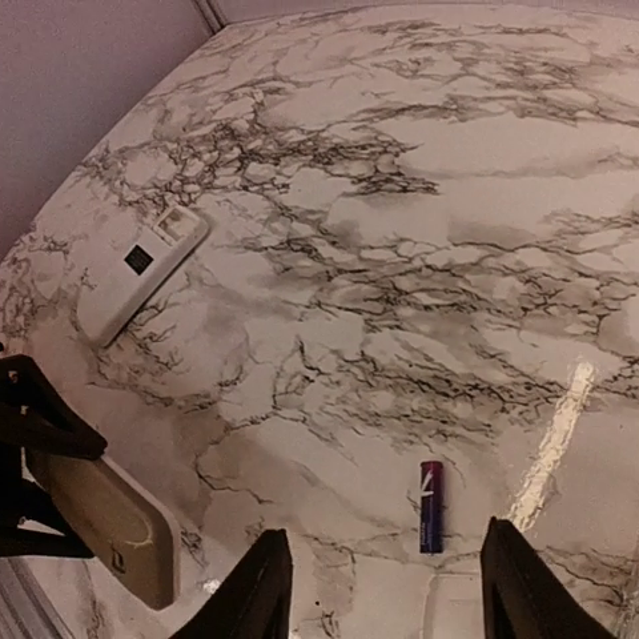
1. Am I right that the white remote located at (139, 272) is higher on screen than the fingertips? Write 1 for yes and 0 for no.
1.
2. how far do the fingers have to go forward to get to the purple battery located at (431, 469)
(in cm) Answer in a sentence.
In the pointing direction, the distance still to close between the jaws and the purple battery located at (431, 469) is 8.7 centimetres.
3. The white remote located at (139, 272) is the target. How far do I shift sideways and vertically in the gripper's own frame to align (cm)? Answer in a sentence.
The sideways and vertical offset from the gripper's axis to the white remote located at (139, 272) is 18.6 centimetres left and 2.7 centimetres down.
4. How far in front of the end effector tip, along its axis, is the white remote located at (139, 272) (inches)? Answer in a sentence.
Projected onto the approach axis, the distance from the fingertips to the white remote located at (139, 272) comes to 9.7 inches.
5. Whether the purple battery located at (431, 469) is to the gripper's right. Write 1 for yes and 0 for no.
1
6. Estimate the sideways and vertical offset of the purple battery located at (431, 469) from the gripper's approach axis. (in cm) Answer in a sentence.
Aligning the claw with the purple battery located at (431, 469) in the gripper's frame takes 2.3 centimetres right and 6.4 centimetres down.
